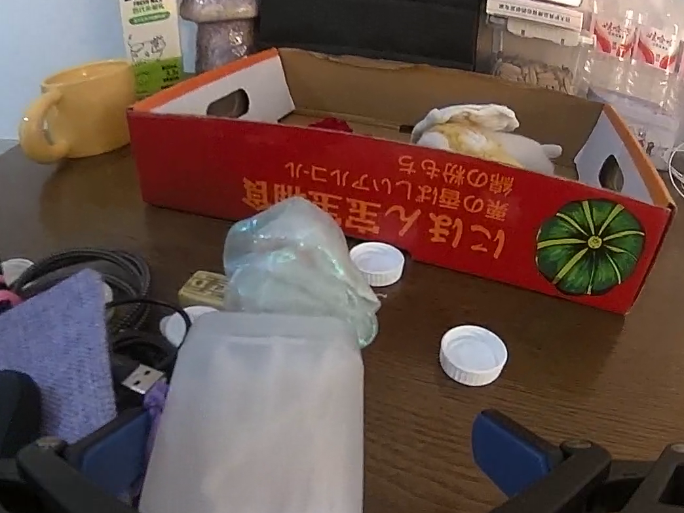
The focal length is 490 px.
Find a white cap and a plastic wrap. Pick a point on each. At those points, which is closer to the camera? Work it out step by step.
White cap: pixel (475, 356), depth ≈ 20.5 cm
Plastic wrap: pixel (285, 258), depth ≈ 18.4 cm
Depths: 18.4 < 20.5
Answer: plastic wrap
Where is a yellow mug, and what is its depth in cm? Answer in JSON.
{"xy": [78, 116], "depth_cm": 38.7}
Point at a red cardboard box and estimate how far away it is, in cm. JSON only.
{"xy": [580, 234], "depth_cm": 22.2}
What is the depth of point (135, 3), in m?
0.491
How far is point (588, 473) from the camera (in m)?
0.073
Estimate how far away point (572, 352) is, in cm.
21.9
